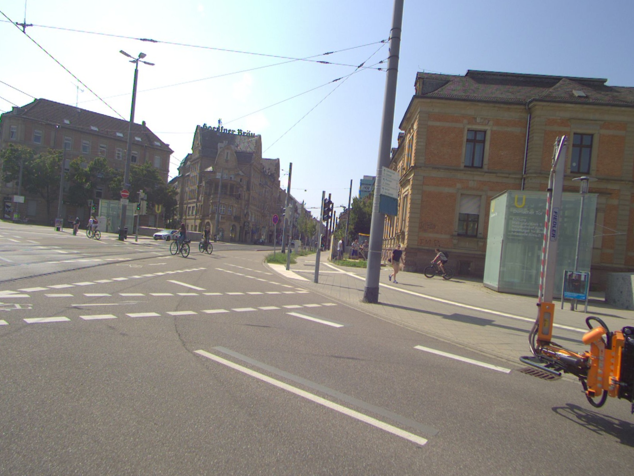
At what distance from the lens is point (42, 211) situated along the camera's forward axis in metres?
62.3

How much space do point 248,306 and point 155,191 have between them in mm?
65150

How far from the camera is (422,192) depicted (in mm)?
25430

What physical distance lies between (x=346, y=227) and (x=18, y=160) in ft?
169

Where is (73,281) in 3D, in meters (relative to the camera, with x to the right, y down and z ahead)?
(-5.56, 0.96, 8.89)

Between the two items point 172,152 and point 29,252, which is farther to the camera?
point 172,152

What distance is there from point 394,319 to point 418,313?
1225 millimetres

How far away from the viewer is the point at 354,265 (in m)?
25.6

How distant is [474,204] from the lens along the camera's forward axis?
83.2 ft

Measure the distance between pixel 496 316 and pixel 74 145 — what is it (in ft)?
238

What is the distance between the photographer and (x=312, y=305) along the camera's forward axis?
32.3ft

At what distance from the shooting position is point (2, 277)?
26.9ft

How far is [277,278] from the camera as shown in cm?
1582

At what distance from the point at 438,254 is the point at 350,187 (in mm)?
46069

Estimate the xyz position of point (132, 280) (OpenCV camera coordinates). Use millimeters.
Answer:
(-4762, 1065, 10063)

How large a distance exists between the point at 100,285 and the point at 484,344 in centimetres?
825

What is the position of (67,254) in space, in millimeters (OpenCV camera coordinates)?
(-9856, 617, 15454)

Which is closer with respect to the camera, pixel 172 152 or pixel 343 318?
pixel 343 318

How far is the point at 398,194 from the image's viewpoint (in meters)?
11.8

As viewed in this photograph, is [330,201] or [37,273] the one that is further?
[330,201]

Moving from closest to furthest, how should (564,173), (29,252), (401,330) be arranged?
(564,173) < (401,330) < (29,252)

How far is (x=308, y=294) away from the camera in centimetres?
1195

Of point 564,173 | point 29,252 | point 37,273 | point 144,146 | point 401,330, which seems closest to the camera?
point 564,173
